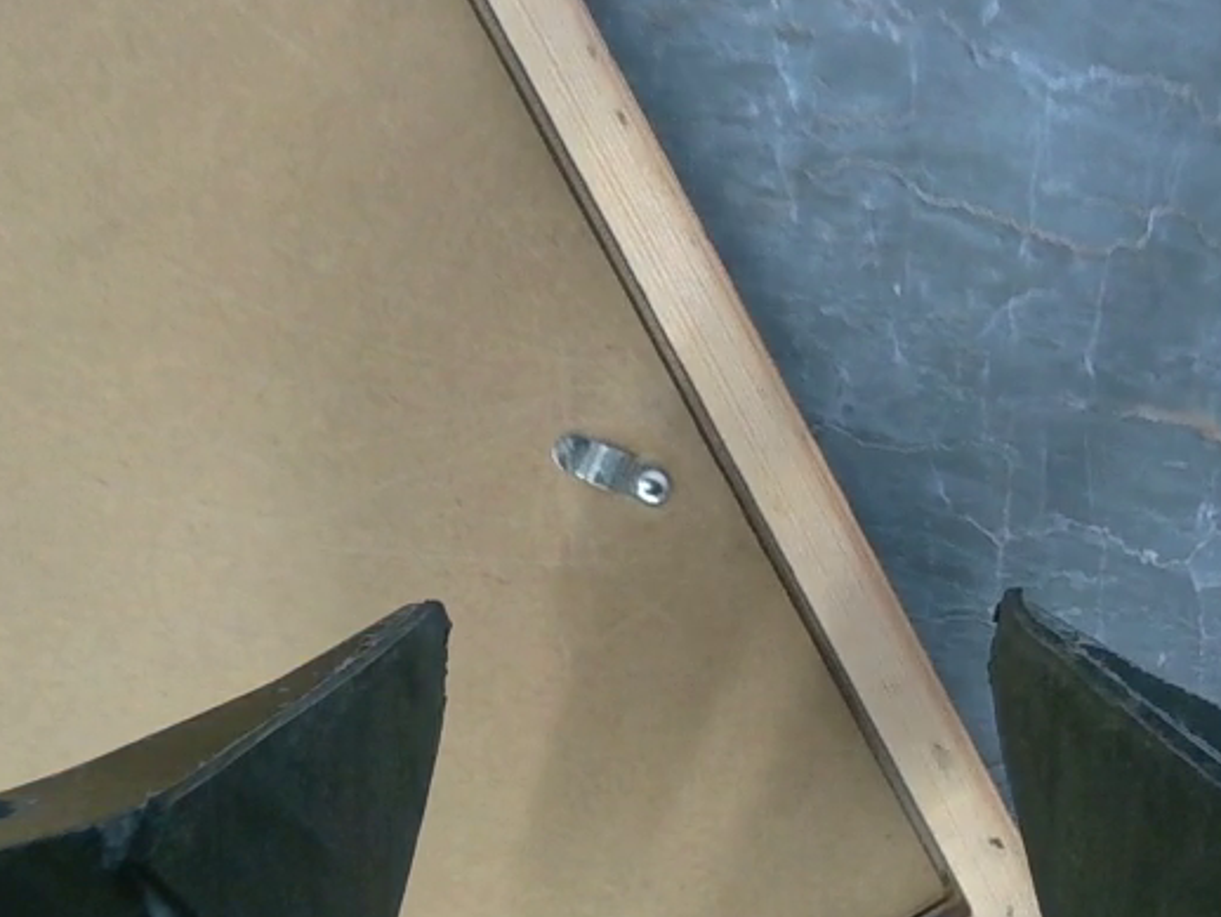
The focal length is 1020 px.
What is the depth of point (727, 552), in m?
0.20
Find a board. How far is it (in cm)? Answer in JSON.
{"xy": [222, 243], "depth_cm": 19.2}
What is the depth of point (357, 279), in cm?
19.5
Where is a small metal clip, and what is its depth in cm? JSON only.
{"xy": [590, 458], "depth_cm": 19.8}
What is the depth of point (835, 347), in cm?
20.5
